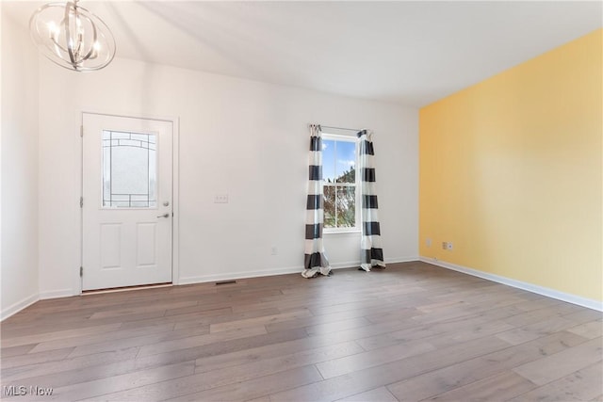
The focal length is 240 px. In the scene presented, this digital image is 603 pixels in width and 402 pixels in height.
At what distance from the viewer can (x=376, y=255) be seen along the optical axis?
3869mm

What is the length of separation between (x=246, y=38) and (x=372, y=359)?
313cm

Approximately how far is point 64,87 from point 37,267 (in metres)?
2.02

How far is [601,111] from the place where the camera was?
233 centimetres

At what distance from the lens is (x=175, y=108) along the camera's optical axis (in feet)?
10.0

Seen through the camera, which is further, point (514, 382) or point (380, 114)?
point (380, 114)

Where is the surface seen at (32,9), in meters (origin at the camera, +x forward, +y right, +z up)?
(2.16, -2.45, 1.75)

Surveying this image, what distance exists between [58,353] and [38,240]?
162 cm

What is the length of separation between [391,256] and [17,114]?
201 inches

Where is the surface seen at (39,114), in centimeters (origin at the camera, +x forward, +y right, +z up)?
(258, -286, 94)

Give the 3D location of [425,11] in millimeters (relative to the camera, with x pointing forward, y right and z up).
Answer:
(2127, 1114, 1703)

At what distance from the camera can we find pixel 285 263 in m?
3.55

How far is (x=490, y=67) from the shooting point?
3.03 m

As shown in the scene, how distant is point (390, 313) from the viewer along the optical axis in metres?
2.30

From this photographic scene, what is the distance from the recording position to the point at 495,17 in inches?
86.4

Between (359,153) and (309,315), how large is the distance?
107 inches

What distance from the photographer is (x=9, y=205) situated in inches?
87.0

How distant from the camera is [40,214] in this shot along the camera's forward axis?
102 inches

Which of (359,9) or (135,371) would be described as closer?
(135,371)

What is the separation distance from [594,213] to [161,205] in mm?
4763

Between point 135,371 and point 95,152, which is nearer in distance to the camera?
point 135,371

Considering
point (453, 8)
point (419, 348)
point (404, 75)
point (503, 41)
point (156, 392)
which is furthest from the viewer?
point (404, 75)

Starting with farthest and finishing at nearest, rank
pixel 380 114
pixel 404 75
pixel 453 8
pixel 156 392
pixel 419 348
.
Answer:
1. pixel 380 114
2. pixel 404 75
3. pixel 453 8
4. pixel 419 348
5. pixel 156 392
